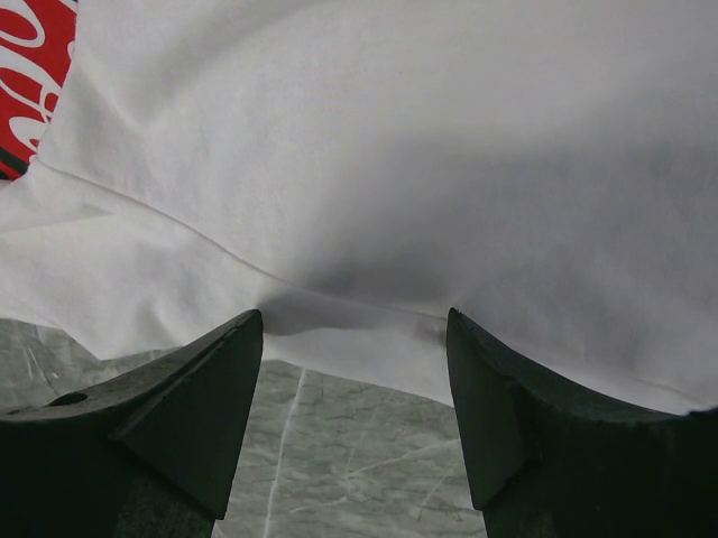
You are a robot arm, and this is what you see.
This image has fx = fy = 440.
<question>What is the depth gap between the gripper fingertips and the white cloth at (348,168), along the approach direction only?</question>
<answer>~0.030 meters</answer>
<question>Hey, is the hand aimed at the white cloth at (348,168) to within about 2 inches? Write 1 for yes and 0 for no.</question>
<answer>1</answer>
